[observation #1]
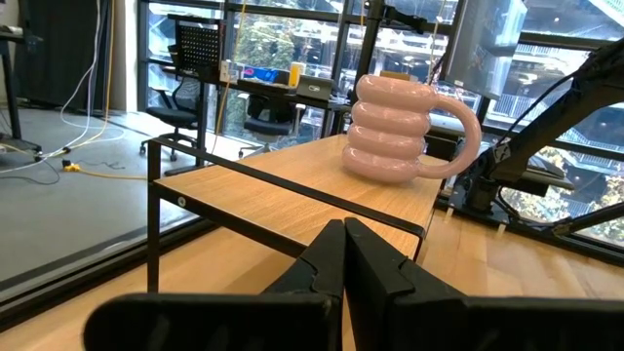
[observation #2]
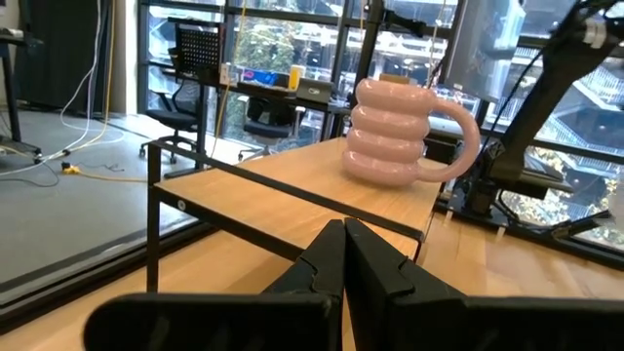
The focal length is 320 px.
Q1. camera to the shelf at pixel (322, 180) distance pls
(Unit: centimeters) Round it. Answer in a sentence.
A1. The camera sees the shelf at pixel (322, 180) at a depth of 32 centimeters.

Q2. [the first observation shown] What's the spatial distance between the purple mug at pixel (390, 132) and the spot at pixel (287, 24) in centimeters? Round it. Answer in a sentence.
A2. Going straight from the purple mug at pixel (390, 132) to the spot at pixel (287, 24) covers 314 centimeters.

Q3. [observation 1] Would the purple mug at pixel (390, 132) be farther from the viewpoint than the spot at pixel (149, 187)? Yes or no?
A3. Yes

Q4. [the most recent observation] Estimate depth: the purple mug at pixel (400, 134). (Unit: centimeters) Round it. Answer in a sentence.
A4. The depth of the purple mug at pixel (400, 134) is 31 centimeters.

